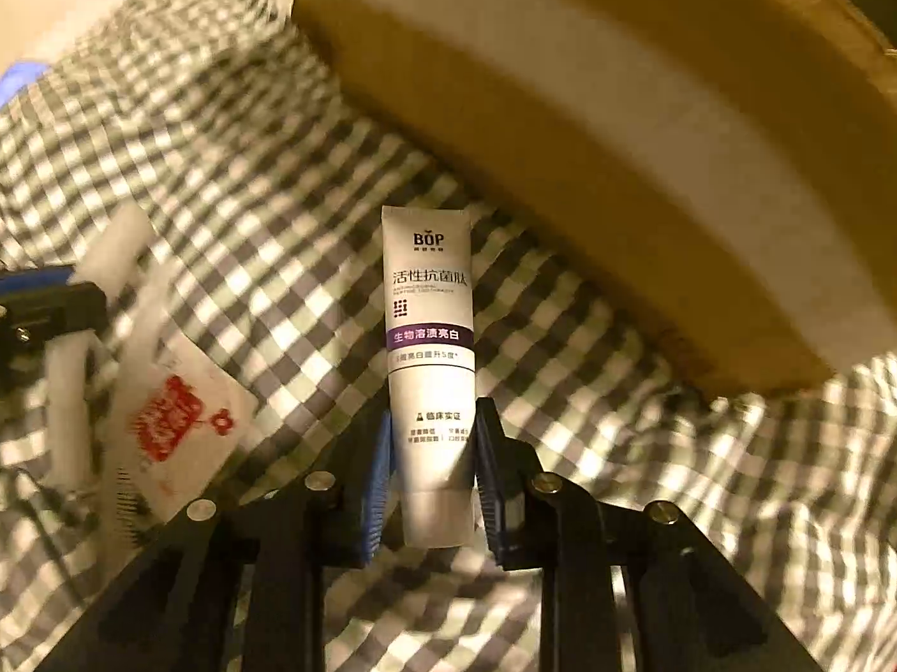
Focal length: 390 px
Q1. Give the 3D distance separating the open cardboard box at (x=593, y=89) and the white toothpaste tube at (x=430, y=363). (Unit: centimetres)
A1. About 8.8 centimetres, straight-line.

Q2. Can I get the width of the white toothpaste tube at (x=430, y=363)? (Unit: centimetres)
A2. Somewhere near 2.6 centimetres.

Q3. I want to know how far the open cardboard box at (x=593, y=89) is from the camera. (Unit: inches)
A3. Depth: 3.3 inches.

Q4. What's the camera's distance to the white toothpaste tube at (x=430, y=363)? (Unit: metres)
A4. Approximately 0.112 metres.

